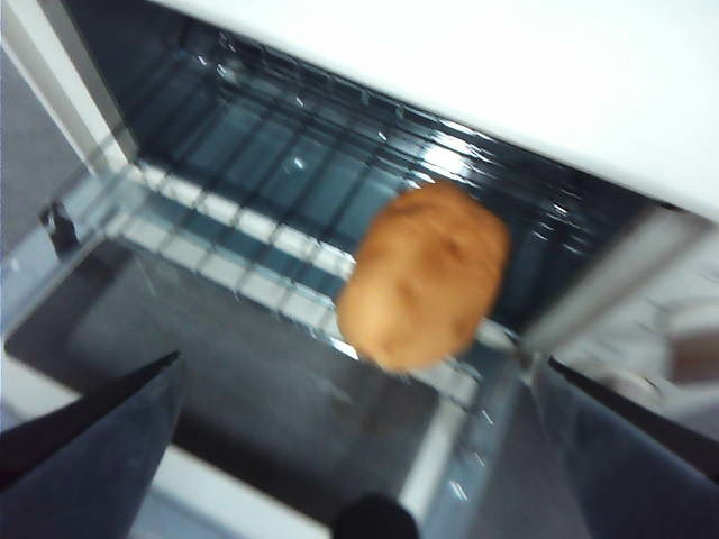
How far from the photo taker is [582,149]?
0.458 ft

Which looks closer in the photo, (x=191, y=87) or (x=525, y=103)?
(x=525, y=103)

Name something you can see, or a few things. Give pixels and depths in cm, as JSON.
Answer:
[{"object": "potato", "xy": [426, 275], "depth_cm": 19.4}]

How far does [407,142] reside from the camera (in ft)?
1.110

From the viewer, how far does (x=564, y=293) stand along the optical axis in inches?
8.26

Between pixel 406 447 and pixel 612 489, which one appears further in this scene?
pixel 406 447

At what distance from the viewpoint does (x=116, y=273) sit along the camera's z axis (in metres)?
0.334

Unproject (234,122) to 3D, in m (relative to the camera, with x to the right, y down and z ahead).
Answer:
(-0.092, -0.100, 0.349)

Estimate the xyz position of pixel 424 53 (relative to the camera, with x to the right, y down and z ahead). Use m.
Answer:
(0.016, -0.064, 0.151)

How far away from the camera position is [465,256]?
0.651 feet

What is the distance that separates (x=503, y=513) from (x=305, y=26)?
0.268 meters

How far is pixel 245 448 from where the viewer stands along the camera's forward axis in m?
0.292

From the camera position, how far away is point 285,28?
0.153 metres

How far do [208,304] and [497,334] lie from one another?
182mm

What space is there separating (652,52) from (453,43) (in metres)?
0.062

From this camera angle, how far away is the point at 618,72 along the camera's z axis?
6.00 inches

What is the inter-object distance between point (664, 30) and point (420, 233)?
0.103 meters
